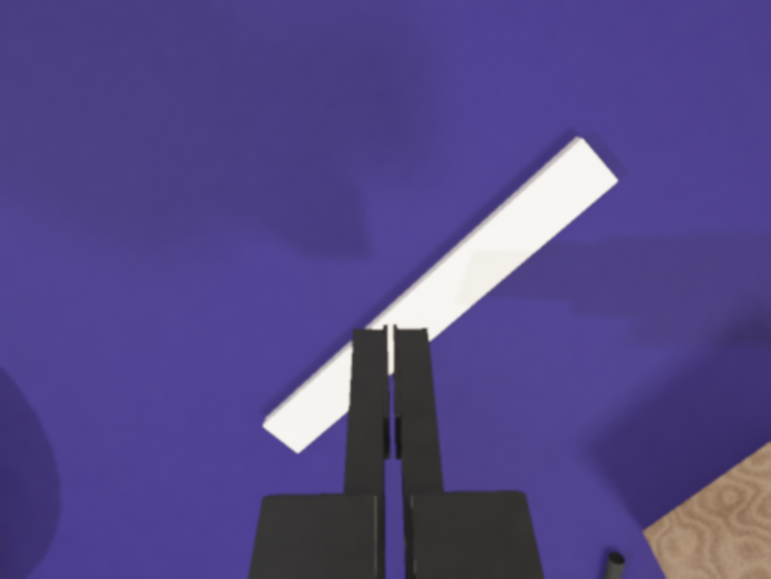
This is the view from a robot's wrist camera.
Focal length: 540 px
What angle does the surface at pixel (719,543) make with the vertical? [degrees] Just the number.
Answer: 0
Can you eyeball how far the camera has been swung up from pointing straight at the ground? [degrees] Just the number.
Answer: 23
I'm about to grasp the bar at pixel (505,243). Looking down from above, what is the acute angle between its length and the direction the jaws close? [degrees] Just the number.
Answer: 44
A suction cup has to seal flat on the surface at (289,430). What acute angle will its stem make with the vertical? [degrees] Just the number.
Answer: 0
